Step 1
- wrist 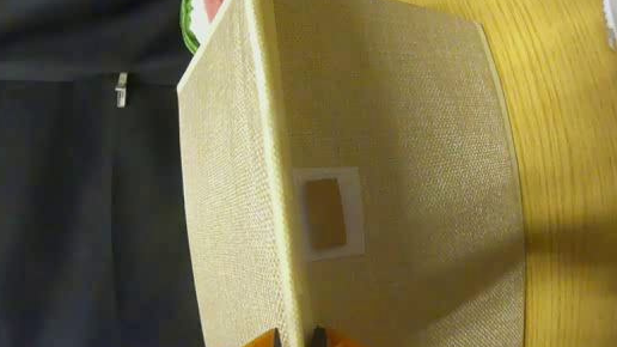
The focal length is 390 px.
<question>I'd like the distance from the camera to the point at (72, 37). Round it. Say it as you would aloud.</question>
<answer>Eighty-four centimetres</answer>
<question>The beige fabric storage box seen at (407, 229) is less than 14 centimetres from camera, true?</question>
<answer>No</answer>
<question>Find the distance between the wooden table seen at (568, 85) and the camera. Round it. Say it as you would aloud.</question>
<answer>Twenty centimetres</answer>
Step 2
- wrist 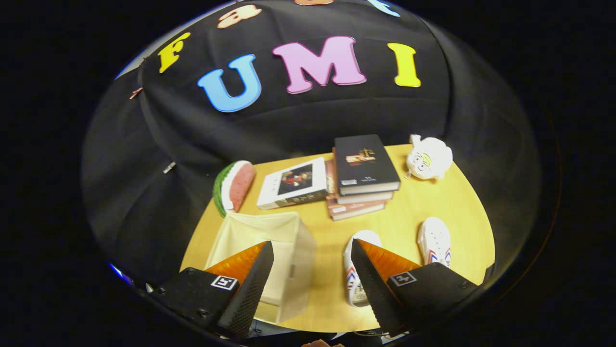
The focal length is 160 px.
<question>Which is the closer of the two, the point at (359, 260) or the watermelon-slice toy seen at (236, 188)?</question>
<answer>The point at (359, 260)</answer>
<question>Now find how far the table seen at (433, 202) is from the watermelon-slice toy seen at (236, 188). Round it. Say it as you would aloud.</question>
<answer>Seventy centimetres</answer>
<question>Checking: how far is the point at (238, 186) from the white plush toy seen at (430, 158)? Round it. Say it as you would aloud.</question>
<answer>Seventy-two centimetres</answer>
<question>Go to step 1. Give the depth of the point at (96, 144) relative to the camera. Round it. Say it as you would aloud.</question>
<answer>Ninety-seven centimetres</answer>
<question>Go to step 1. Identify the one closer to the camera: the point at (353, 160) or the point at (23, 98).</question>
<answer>The point at (353, 160)</answer>
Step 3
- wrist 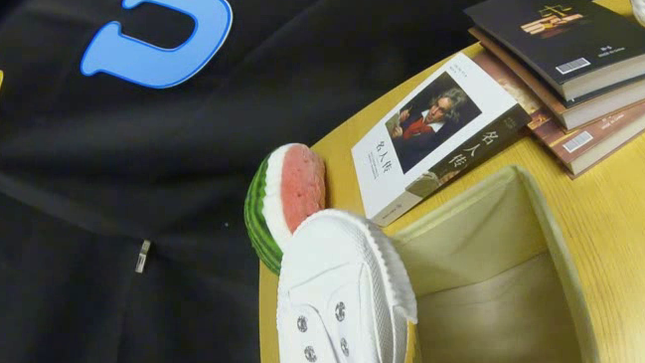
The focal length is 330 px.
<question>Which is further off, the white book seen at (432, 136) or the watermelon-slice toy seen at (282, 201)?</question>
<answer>The watermelon-slice toy</answer>
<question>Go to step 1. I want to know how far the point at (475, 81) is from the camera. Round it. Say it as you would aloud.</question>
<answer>Twenty-two centimetres</answer>
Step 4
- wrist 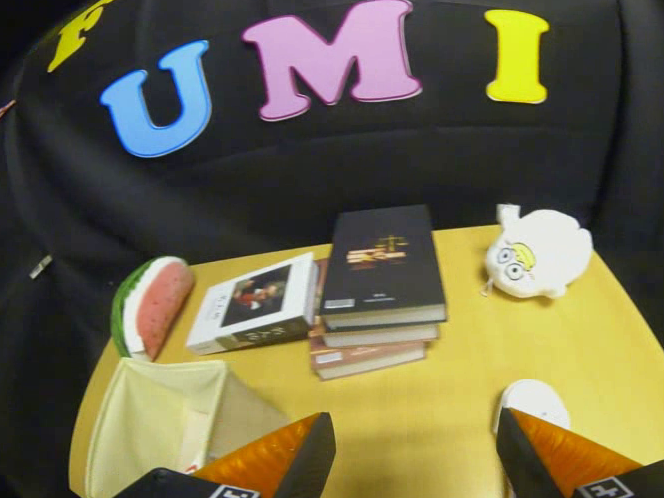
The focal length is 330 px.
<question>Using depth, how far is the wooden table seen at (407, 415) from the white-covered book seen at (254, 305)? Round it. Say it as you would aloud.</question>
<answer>Thirty-two centimetres</answer>
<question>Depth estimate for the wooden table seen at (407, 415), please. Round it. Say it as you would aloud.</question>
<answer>Thirty-six centimetres</answer>
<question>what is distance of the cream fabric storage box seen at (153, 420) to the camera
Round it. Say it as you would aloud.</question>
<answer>Thirty-seven centimetres</answer>
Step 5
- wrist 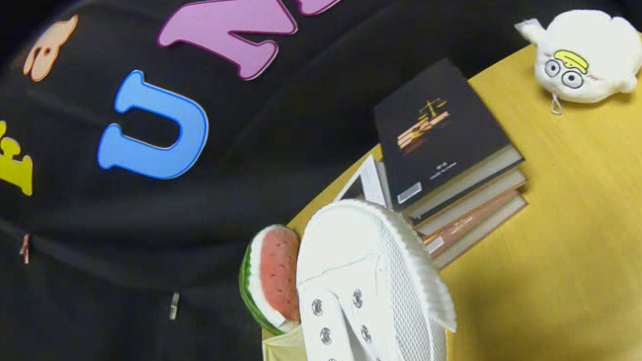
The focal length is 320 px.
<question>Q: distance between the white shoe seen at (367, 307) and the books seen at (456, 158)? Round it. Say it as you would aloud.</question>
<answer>Twenty-six centimetres</answer>
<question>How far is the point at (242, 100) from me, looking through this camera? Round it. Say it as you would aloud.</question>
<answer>Seventy-three centimetres</answer>
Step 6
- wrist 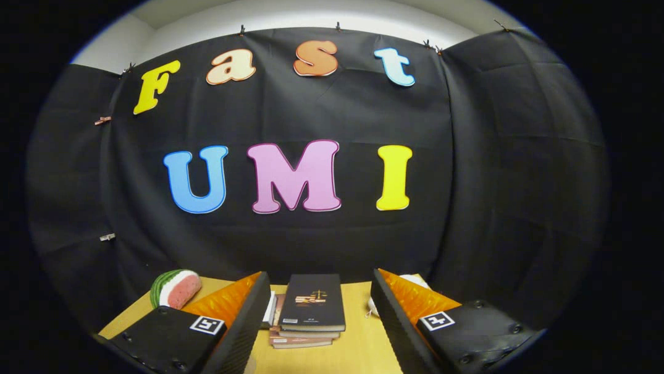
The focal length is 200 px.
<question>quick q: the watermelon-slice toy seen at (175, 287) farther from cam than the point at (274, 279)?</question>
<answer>No</answer>
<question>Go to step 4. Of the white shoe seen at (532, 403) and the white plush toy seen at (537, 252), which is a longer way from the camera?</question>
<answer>The white plush toy</answer>
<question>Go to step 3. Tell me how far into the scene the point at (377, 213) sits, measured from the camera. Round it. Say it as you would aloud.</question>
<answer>Forty-three centimetres</answer>
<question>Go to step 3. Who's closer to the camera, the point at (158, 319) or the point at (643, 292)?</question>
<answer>The point at (643, 292)</answer>
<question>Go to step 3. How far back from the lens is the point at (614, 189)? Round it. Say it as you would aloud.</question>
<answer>Twenty-four centimetres</answer>
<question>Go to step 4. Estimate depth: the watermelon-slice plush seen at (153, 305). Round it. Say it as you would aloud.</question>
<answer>Sixty centimetres</answer>
